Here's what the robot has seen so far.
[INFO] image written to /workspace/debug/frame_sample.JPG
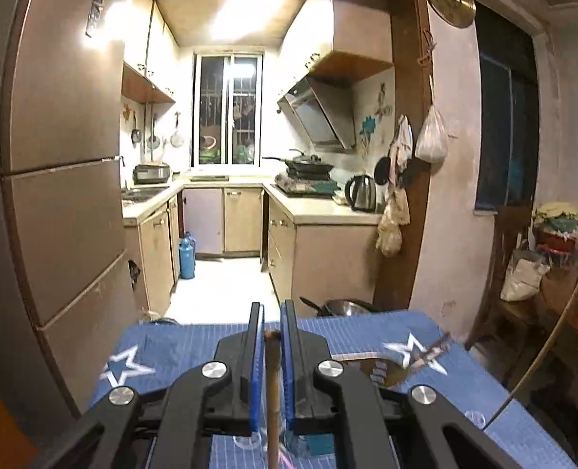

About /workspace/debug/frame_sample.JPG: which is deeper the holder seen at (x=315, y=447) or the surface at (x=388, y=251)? The surface at (x=388, y=251).
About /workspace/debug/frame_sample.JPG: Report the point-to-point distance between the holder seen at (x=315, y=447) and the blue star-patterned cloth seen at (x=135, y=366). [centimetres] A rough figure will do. Approximately 38 centimeters.
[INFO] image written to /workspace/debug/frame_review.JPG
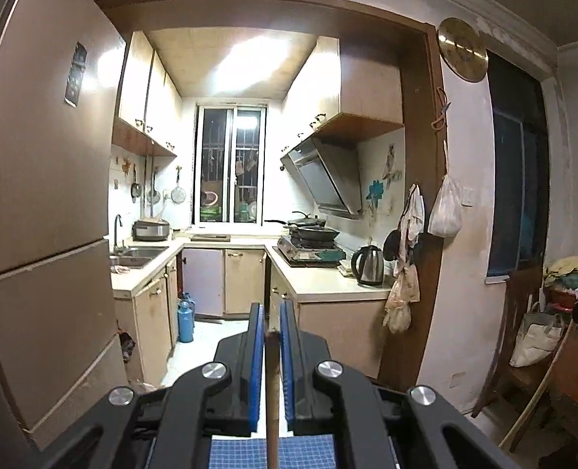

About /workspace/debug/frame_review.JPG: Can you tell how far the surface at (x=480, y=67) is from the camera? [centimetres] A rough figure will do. Approximately 113 centimeters.
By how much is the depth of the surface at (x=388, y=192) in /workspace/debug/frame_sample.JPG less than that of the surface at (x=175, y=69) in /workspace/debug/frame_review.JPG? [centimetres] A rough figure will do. 68 centimeters.
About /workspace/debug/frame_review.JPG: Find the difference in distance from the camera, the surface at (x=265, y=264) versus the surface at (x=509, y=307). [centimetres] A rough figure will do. Approximately 138 centimeters.
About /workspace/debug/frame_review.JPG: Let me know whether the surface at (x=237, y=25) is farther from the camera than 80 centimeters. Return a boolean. True
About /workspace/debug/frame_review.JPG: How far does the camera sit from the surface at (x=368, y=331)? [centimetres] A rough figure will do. Approximately 150 centimeters.
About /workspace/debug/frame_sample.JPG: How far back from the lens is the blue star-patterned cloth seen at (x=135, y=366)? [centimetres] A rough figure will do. Approximately 49 centimeters.
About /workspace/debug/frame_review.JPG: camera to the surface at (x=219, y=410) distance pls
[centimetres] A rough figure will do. Approximately 7 centimeters.
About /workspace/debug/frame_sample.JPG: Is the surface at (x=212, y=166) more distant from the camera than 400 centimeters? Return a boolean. False
